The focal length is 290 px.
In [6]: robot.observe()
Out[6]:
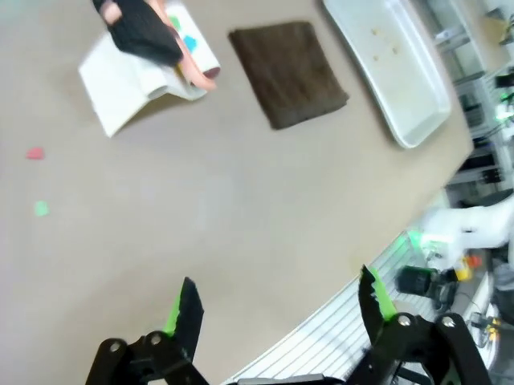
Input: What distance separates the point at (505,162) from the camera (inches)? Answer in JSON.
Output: {"answer_in": 60.4}
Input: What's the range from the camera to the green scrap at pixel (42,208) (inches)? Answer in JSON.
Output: {"answer_in": 10.4}
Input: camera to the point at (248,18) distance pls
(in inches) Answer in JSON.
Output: {"answer_in": 15.5}
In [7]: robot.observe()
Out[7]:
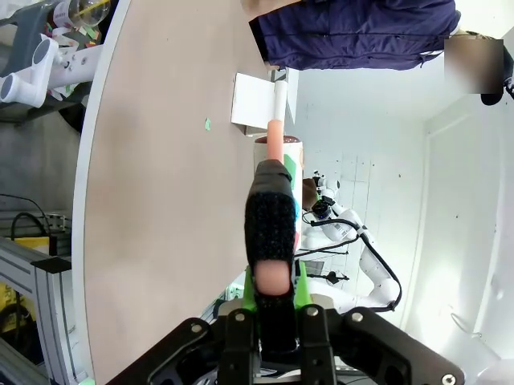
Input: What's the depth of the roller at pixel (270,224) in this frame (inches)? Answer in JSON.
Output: {"answer_in": 4.0}
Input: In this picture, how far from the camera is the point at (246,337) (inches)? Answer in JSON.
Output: {"answer_in": 3.7}
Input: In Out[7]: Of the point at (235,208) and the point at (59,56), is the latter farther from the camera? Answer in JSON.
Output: {"answer": false}
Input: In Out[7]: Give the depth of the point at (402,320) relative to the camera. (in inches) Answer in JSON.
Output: {"answer_in": 141.3}
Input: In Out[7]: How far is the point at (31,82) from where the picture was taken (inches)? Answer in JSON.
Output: {"answer_in": 9.8}
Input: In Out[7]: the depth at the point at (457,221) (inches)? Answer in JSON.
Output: {"answer_in": 104.3}
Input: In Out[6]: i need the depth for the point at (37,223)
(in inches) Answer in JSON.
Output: {"answer_in": 10.3}
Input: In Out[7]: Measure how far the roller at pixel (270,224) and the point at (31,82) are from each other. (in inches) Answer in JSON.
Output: {"answer_in": 14.1}
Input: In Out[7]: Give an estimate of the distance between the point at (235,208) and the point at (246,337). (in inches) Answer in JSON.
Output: {"answer_in": 22.1}
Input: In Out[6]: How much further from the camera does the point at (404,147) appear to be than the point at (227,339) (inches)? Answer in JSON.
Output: {"answer_in": 6.2}
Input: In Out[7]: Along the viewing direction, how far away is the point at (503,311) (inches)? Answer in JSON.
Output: {"answer_in": 64.6}
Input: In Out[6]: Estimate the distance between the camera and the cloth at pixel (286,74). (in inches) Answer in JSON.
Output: {"answer_in": 16.2}
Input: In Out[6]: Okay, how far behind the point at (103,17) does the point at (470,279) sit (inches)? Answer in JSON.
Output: {"answer_in": 26.3}
